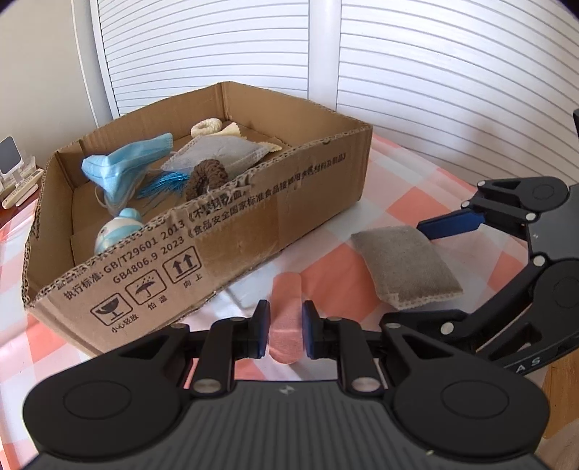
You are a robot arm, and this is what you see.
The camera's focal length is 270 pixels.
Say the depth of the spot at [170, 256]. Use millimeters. 128 mm
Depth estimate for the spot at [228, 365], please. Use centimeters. 6.6 cm
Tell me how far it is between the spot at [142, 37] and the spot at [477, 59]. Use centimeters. 72.9 cm
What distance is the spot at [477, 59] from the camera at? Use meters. 0.238 m
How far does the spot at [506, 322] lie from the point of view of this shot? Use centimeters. 9.3 cm
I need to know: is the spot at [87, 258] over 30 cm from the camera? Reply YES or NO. NO
